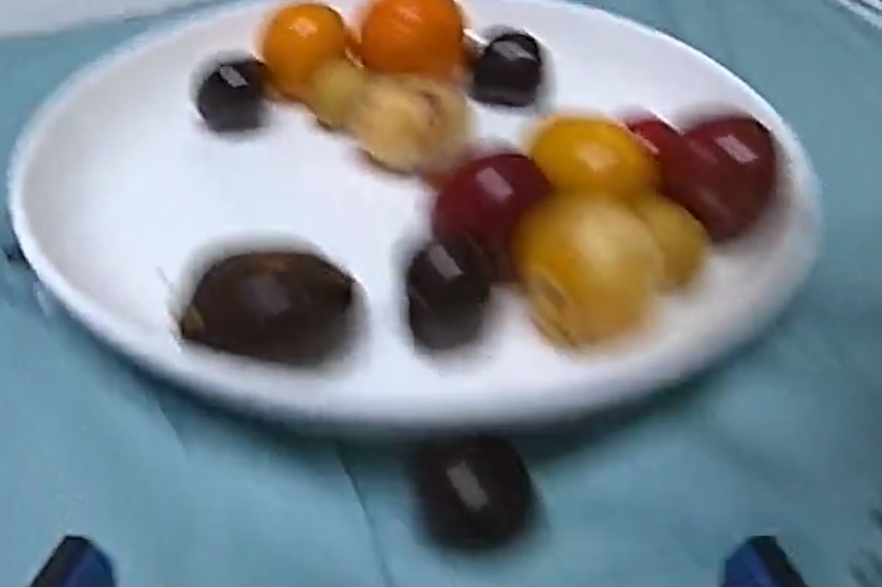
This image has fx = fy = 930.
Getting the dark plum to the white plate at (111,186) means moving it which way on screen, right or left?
left
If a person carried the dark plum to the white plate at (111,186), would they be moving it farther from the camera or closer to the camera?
farther
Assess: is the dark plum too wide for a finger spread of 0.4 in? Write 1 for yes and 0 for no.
1
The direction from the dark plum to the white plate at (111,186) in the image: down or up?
up
